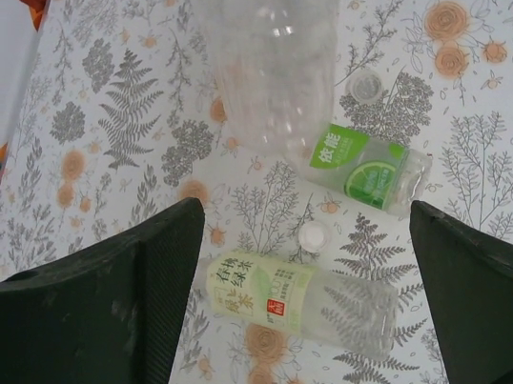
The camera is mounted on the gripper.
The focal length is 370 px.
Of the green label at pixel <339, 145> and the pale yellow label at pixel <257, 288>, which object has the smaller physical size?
green label

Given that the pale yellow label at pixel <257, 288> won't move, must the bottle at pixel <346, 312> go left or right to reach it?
left

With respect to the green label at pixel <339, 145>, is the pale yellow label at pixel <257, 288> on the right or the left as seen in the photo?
left

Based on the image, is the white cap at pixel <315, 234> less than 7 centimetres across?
yes

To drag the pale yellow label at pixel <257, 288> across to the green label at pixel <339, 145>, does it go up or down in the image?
up

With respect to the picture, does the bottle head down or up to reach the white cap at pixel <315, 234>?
up

